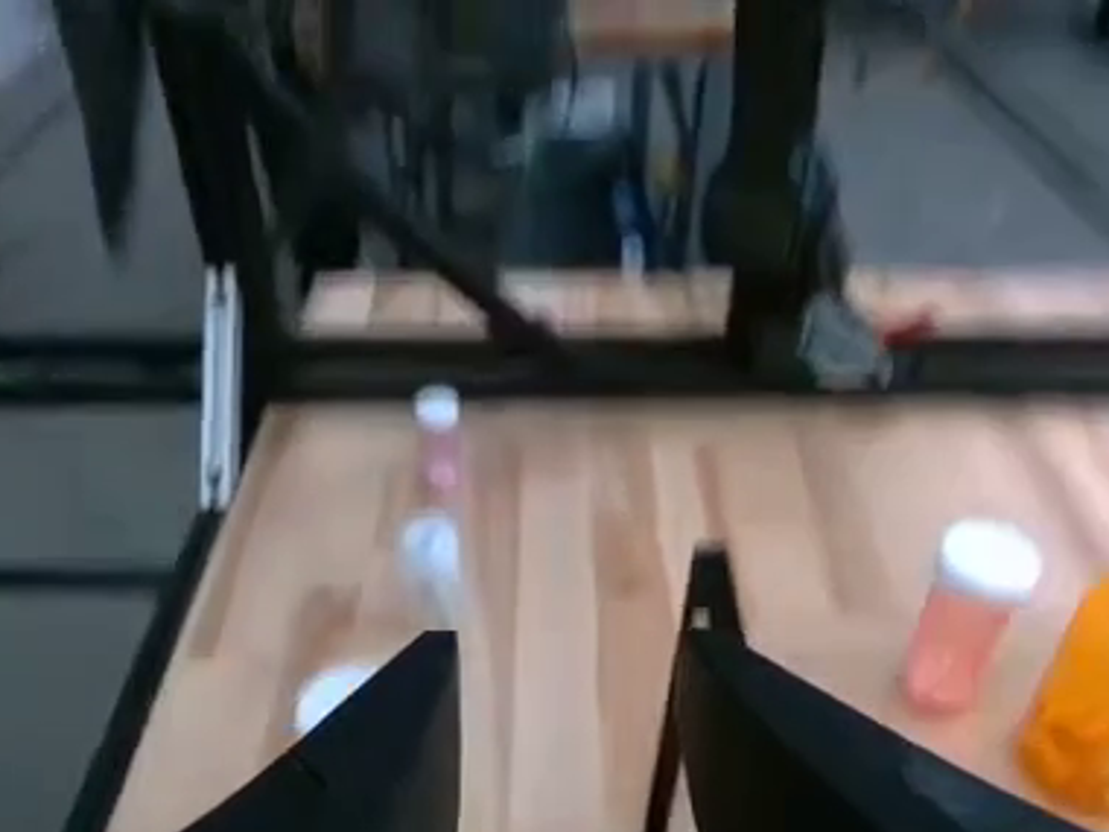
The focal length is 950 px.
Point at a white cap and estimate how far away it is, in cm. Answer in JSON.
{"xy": [987, 553], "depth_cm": 26.7}
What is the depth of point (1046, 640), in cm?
32.1
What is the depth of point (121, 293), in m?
2.60
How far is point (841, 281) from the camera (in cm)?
62.9
